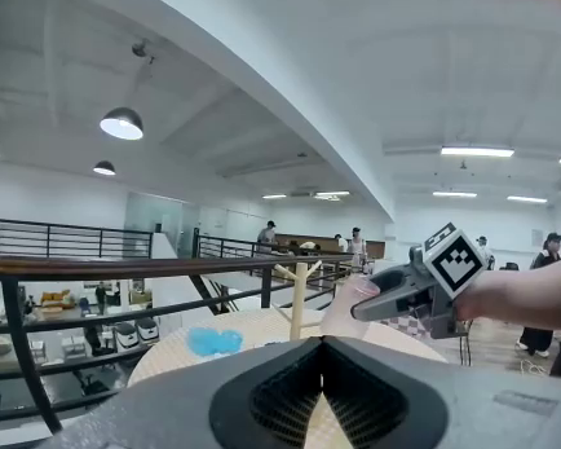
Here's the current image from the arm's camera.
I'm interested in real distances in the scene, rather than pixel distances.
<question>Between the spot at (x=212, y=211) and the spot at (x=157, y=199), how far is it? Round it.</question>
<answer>approximately 1.90 m</answer>
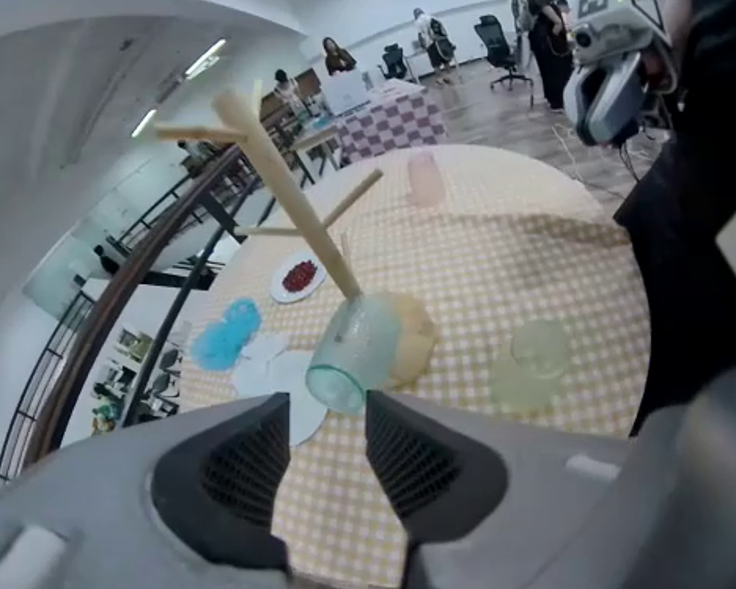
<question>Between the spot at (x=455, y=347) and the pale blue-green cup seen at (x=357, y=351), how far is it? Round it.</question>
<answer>approximately 0.17 m</answer>
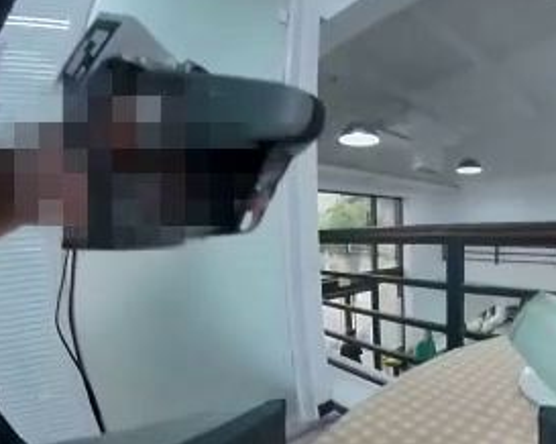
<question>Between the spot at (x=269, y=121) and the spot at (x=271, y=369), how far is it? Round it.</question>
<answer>approximately 1.49 m</answer>
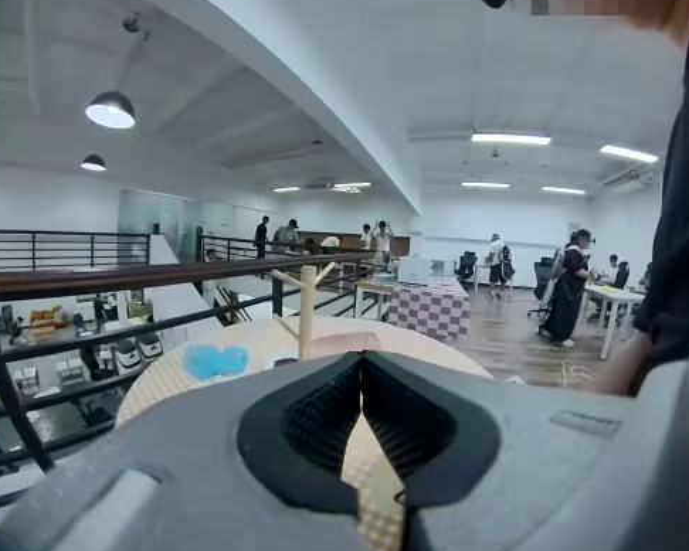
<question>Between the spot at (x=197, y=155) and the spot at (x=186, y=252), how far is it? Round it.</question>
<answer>approximately 2.92 m</answer>
